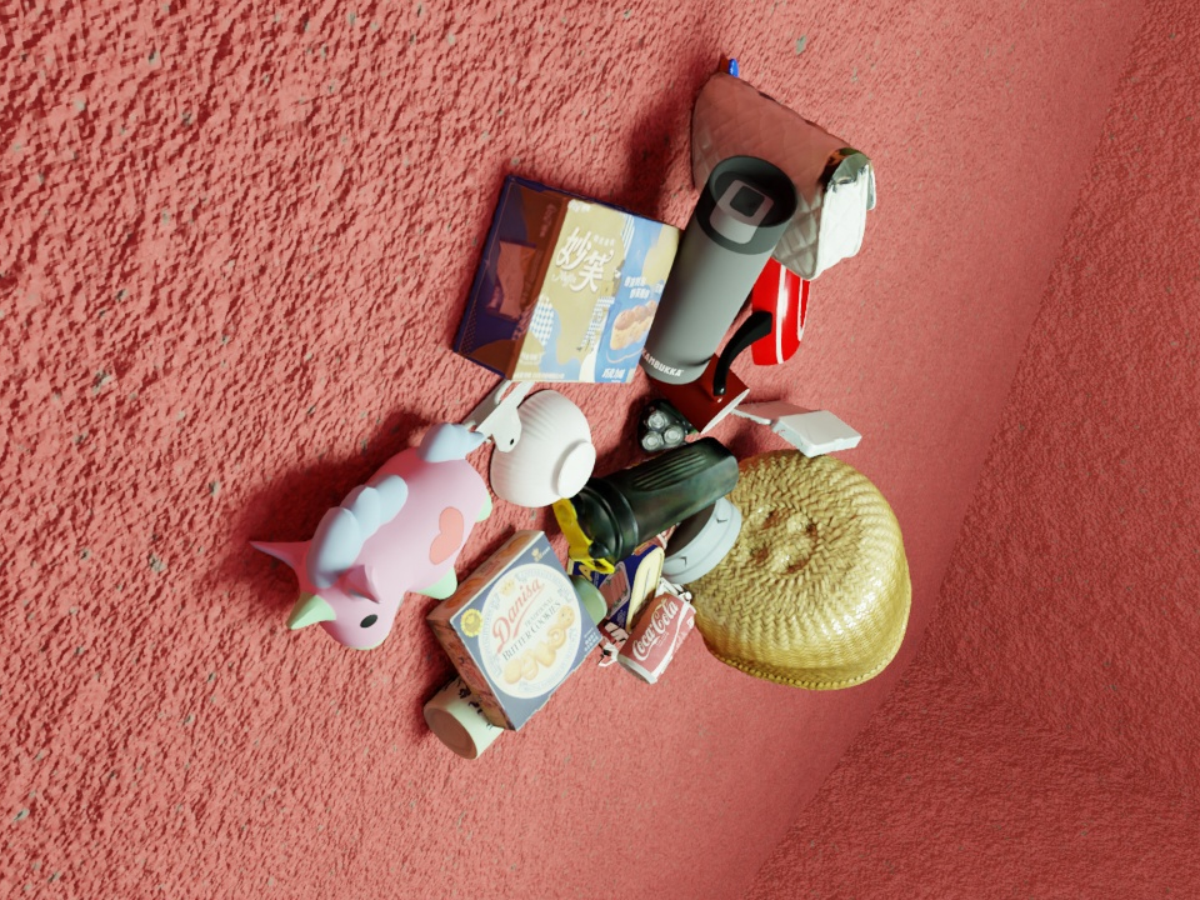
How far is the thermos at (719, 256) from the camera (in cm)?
110.2
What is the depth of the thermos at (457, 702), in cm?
122.6
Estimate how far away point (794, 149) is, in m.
1.054
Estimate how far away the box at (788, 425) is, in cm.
153.7
